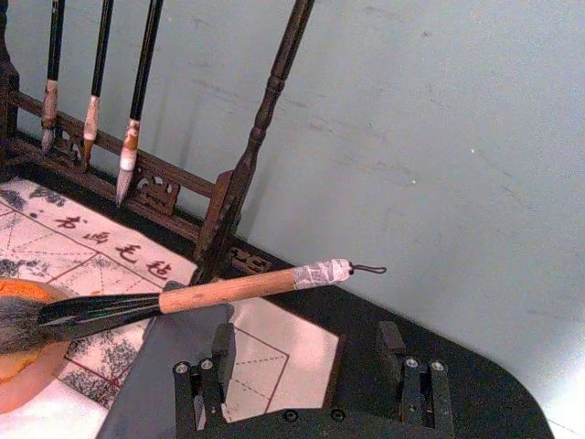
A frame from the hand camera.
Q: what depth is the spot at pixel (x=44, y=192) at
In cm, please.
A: 39.3 cm
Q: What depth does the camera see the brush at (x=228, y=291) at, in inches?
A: 8.3 in
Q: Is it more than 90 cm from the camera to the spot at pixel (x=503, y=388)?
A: no
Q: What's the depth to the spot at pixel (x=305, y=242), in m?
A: 0.447 m
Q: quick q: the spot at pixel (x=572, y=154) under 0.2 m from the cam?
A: no
